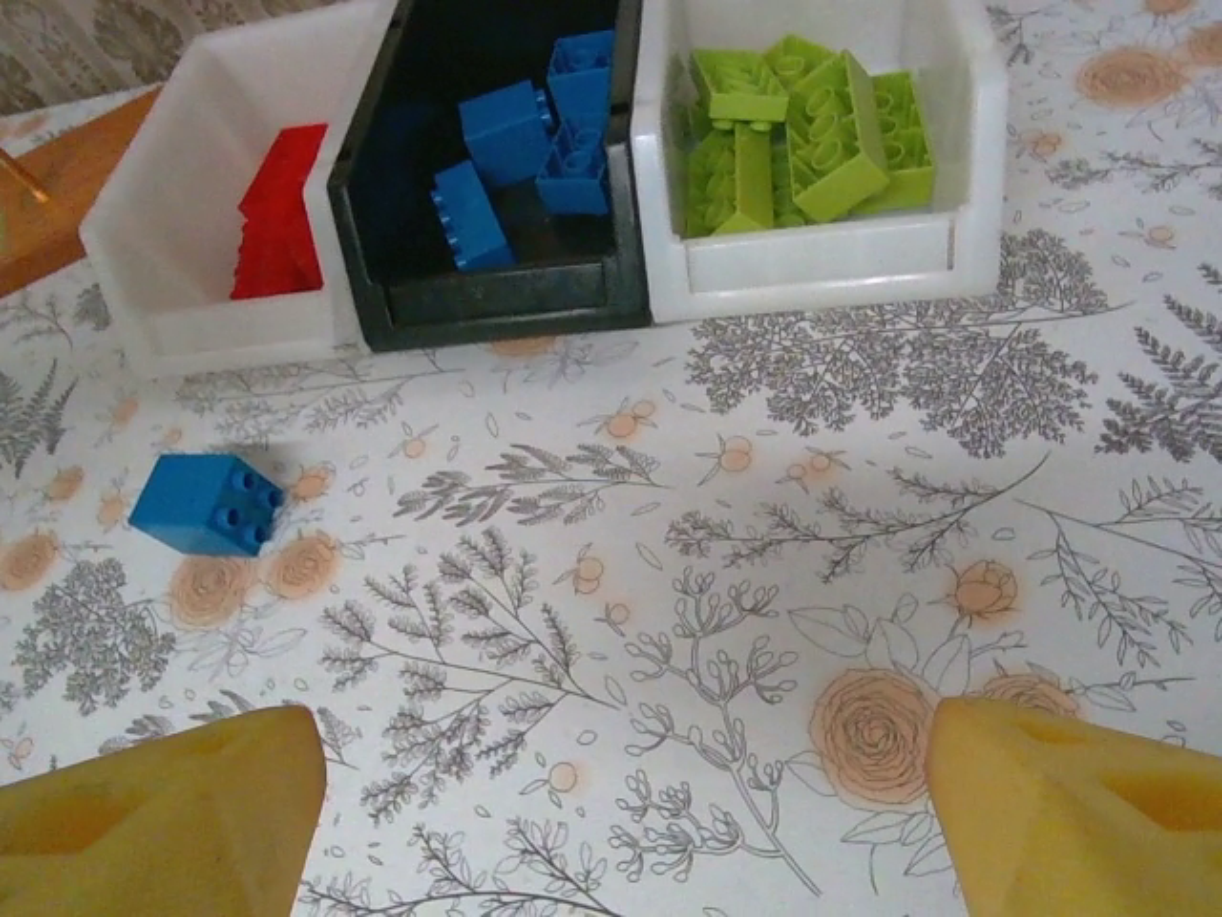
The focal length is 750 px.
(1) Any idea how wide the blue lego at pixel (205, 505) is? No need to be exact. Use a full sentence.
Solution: Measured across, the blue lego at pixel (205, 505) comes to 51 millimetres.
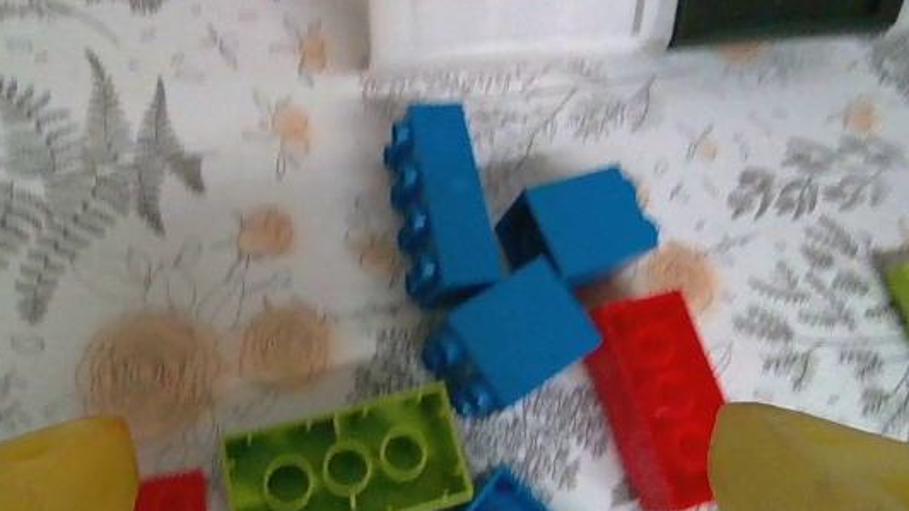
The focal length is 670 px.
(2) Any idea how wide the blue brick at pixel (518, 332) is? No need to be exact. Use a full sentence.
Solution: Measured across, the blue brick at pixel (518, 332) comes to 31 millimetres.
